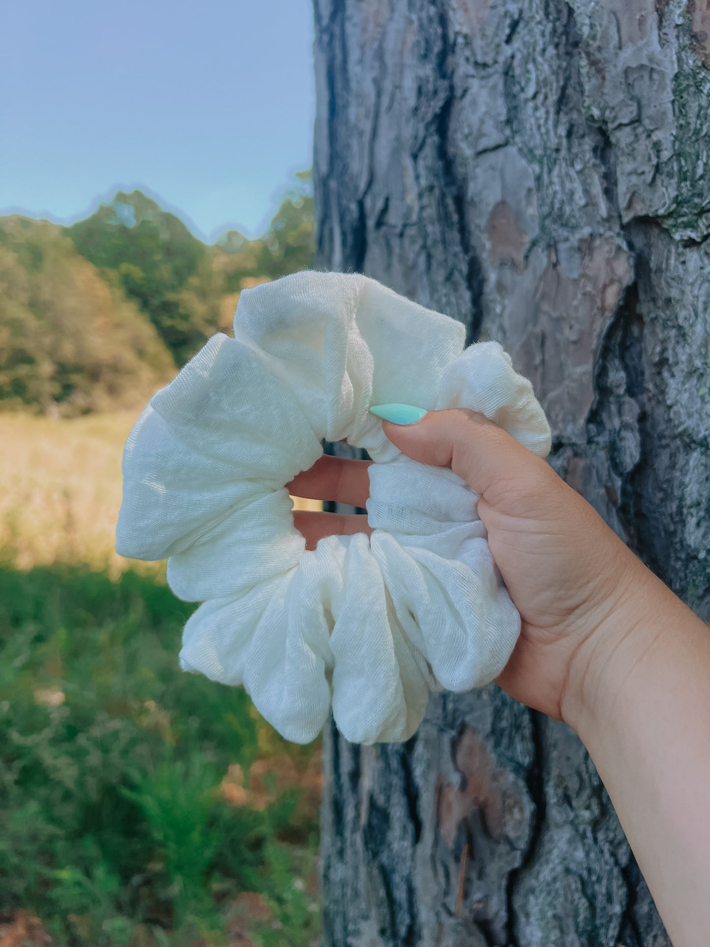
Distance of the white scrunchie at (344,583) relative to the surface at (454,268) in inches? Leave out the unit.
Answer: 6.7
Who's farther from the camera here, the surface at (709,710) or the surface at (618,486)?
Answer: surface at (618,486)
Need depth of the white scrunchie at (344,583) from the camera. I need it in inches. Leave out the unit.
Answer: 9.1
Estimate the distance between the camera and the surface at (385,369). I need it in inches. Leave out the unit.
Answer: 9.9
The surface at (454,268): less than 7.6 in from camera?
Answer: no
